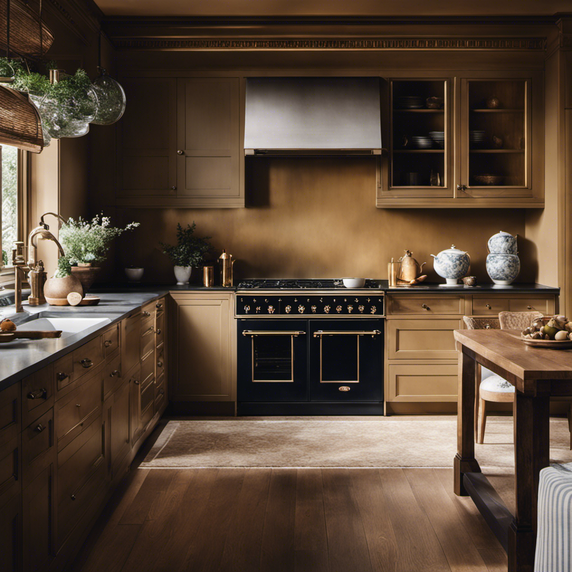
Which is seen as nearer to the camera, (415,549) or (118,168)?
(415,549)

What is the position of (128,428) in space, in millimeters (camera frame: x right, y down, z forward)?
(-843, 762, 2873)

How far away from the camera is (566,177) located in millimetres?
3990

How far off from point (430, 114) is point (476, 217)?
96cm

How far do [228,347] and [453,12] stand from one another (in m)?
3.00

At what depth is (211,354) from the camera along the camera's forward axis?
4016mm

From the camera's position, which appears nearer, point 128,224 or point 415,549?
point 415,549

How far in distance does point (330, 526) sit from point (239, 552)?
45 centimetres

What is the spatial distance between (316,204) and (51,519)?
335 cm

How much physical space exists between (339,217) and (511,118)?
1.60 meters

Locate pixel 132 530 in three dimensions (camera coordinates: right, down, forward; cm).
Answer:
(-67, 106, 232)

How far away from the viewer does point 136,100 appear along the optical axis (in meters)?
4.25

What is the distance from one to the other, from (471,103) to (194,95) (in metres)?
2.23

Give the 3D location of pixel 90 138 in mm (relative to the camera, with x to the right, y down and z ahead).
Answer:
(-1537, -1156, 4207)

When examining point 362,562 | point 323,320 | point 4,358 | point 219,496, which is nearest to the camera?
point 4,358

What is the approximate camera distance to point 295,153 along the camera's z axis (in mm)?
4328

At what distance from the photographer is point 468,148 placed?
4258 mm

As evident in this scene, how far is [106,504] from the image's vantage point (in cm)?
255

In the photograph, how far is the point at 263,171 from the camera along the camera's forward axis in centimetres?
455

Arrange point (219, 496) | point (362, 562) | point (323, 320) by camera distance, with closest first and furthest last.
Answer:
point (362, 562), point (219, 496), point (323, 320)

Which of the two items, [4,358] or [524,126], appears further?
[524,126]

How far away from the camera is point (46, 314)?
9.02 feet

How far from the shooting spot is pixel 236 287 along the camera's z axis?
4.01 m
